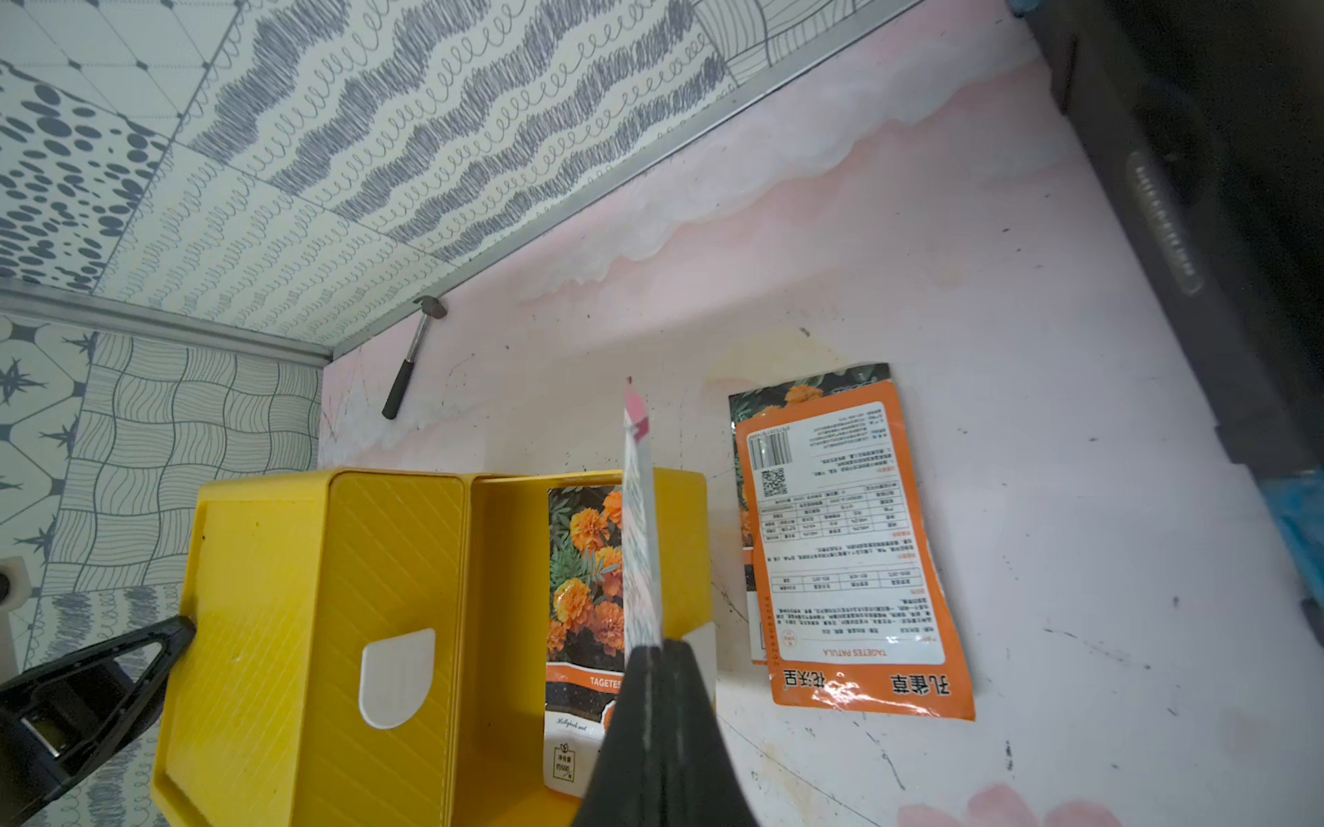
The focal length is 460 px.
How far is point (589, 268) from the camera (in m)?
0.464
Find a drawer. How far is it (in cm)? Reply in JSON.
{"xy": [684, 545], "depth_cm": 24.9}
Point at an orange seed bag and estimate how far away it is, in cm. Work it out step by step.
Location: (848, 551)
Opposite edges: (758, 589), (928, 548)
Size in the image = sqrt((928 - 758)^2 + (589 - 548)^2) = 175 px
Real size ≈ 10.8 cm
Depth = focal length * real size / size in the image = 460 * 10.8 / 175 = 28.4 cm
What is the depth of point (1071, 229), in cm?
25.4
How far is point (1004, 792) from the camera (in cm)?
23.6
